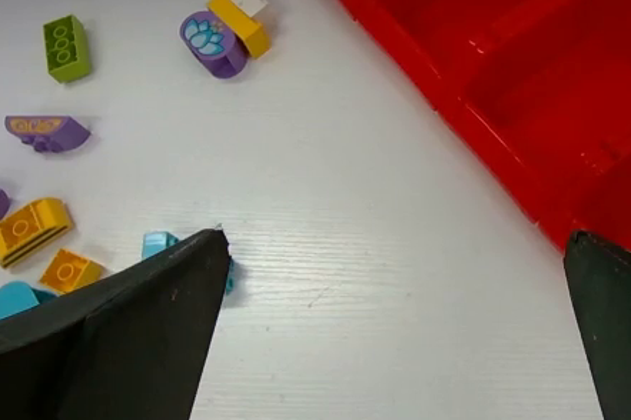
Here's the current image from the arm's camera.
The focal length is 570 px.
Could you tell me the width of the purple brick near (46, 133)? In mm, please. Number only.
33
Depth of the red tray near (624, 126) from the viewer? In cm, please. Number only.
37.3
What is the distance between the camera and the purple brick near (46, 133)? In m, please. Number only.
0.484
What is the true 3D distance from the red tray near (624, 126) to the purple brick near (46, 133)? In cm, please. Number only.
46.7
